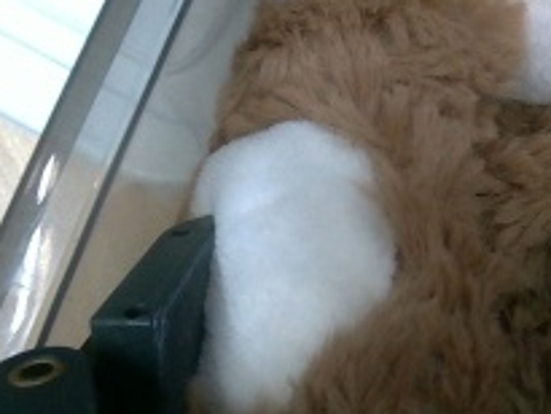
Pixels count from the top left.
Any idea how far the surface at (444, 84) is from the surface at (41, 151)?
15.2 centimeters.

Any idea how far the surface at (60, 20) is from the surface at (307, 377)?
18.5 centimeters.

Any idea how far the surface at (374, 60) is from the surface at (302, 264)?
4.7 centimeters.

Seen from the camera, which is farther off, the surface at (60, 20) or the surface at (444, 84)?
The surface at (60, 20).

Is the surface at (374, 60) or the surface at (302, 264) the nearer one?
The surface at (302, 264).

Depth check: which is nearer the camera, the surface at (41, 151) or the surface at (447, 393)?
The surface at (447, 393).

